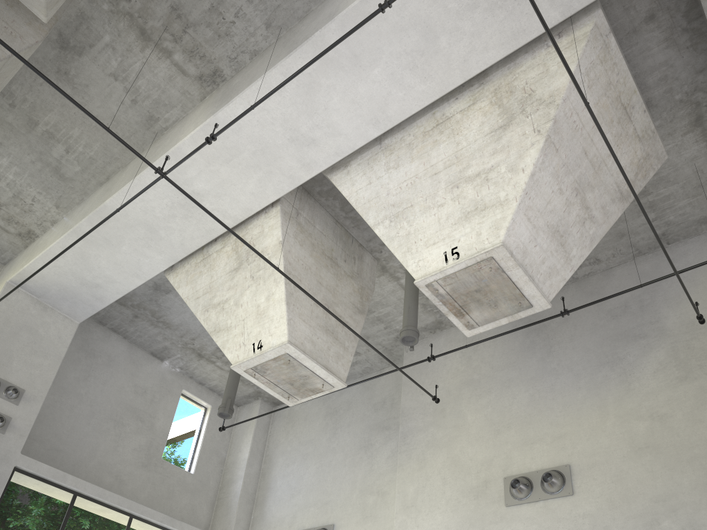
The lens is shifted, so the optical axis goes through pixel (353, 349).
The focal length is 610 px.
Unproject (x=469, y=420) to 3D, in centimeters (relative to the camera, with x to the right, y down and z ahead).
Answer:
(195, 120, 1022)

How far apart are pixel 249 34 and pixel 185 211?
262 cm

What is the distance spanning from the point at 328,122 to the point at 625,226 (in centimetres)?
489

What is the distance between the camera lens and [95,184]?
377 inches

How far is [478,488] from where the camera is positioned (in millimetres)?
9404

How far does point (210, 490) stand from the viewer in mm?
13566

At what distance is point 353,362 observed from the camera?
12.9 m

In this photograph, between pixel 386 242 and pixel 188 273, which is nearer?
pixel 386 242

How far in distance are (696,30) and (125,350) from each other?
11.3 m

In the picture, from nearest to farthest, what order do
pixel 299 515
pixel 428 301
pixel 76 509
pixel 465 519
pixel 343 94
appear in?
1. pixel 343 94
2. pixel 465 519
3. pixel 428 301
4. pixel 299 515
5. pixel 76 509

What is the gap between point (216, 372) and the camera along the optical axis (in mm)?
13768

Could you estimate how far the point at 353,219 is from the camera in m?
9.65

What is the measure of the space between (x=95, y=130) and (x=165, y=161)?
283 cm

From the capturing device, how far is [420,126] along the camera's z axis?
7372 millimetres

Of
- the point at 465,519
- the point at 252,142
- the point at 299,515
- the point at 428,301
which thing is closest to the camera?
the point at 252,142

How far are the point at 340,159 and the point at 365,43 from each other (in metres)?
1.57

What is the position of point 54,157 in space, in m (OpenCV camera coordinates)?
(-4.54, -2.91, 9.21)

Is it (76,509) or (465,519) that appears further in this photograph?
(76,509)

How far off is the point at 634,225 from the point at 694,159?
126cm

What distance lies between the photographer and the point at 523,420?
31.2 feet

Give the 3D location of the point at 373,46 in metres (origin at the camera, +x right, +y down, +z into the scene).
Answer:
(0.22, -3.30, 6.61)

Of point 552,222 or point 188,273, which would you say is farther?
point 188,273

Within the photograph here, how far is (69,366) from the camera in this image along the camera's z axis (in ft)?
38.8
